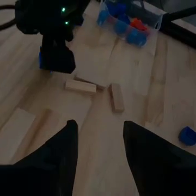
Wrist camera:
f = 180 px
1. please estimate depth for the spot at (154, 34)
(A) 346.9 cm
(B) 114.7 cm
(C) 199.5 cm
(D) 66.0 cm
(D)
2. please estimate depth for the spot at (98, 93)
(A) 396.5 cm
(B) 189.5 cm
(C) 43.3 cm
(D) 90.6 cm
(C)
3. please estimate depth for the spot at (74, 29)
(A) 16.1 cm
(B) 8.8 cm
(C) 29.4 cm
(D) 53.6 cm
(D)
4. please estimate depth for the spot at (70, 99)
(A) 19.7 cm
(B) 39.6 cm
(B)
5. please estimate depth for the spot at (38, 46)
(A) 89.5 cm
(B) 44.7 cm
(B)
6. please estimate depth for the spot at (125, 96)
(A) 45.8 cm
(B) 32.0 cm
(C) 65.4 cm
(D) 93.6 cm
(A)
